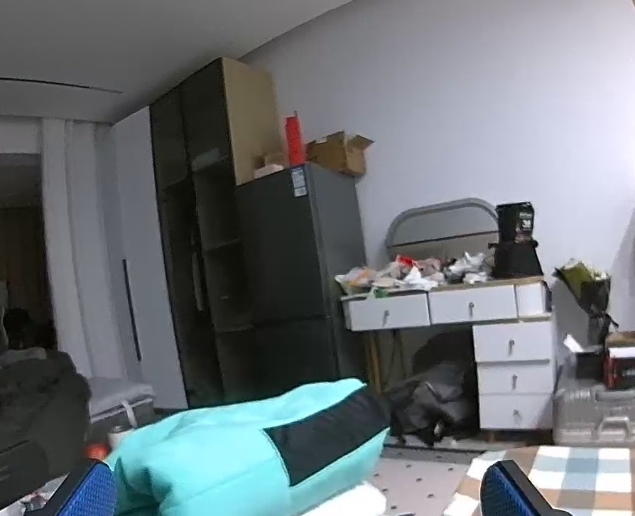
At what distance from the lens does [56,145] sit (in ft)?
9.485

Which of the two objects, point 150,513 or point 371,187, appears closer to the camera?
point 150,513

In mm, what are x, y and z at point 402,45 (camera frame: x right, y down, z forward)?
(490, -1236, 2278)

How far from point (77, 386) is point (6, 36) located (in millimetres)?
1878

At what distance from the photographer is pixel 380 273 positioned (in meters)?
2.008

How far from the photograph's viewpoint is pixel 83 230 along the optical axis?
296.7cm

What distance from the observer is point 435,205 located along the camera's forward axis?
2161mm

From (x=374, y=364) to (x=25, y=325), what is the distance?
3.125m

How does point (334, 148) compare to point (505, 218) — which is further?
point (334, 148)

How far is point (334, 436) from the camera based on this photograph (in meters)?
0.360

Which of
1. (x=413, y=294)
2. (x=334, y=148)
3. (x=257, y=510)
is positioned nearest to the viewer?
(x=257, y=510)

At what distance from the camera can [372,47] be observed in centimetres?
238.0

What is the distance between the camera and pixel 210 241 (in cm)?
253.6

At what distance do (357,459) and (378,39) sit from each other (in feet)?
8.236

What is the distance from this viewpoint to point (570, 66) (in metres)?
1.778

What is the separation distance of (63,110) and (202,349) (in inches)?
82.69

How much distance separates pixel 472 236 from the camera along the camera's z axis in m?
2.056

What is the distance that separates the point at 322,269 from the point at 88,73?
6.641ft

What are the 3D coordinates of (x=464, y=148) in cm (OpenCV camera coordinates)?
(74.9, -58.0, 212.2)

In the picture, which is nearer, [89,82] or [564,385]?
[564,385]

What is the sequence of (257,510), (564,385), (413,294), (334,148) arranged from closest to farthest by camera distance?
(257,510), (564,385), (413,294), (334,148)

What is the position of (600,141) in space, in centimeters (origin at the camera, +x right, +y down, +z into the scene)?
(134.6, -61.9, 173.1)

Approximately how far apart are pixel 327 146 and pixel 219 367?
1.432 m
